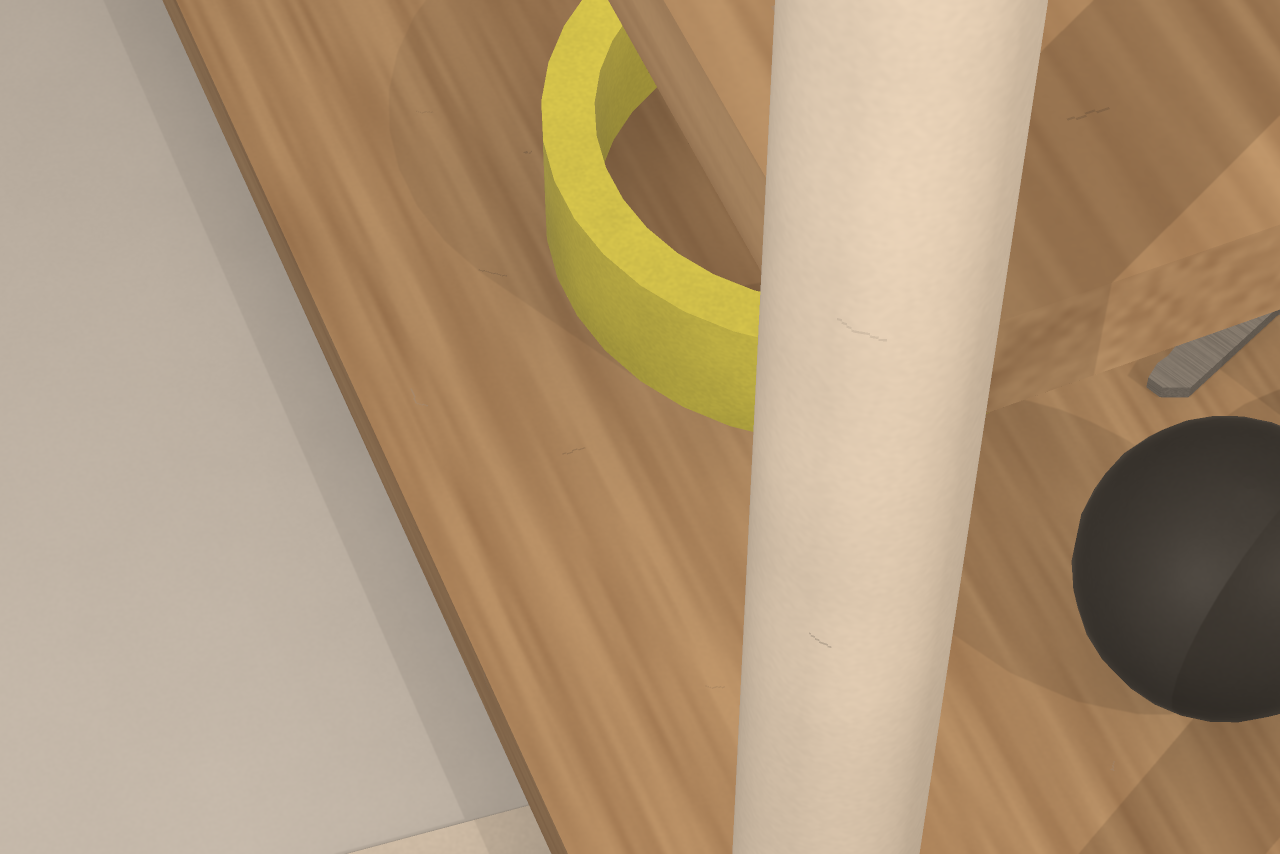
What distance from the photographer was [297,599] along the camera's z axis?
1.609 ft

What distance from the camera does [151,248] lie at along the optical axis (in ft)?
1.738

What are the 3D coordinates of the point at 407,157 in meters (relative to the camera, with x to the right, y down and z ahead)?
(-0.038, -0.044, 0.523)

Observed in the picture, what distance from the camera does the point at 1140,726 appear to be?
1.516 feet

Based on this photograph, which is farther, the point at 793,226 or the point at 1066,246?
the point at 1066,246

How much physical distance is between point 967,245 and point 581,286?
0.277 meters

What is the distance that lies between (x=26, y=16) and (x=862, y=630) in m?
0.336

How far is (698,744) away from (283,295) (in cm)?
11.3

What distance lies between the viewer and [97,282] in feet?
1.725

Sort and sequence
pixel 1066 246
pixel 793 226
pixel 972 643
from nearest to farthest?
pixel 793 226 < pixel 1066 246 < pixel 972 643

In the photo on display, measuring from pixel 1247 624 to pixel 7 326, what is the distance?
0.208 m

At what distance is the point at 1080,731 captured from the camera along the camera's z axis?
0.462m

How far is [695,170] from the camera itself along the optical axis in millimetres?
522

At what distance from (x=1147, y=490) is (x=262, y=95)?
0.564ft

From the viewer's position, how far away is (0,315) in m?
0.522

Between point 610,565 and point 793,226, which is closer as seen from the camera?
point 793,226

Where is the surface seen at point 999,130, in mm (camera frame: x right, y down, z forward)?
(24, -20, 213)

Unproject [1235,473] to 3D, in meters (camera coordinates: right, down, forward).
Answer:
(0.080, 0.006, 0.436)

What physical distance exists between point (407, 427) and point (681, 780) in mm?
74

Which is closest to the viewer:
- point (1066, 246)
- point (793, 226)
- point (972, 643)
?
point (793, 226)

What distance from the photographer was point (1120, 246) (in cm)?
25.2

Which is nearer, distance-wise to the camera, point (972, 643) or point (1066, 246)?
point (1066, 246)

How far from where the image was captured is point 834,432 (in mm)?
239
